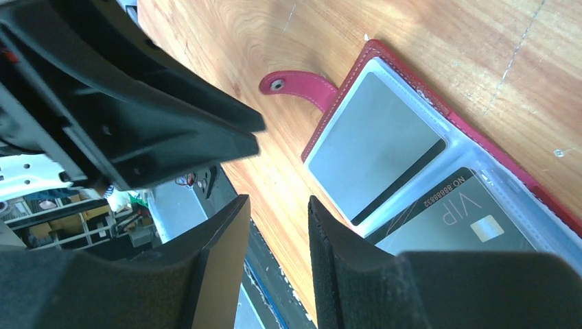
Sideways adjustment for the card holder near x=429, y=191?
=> 74 mm right.
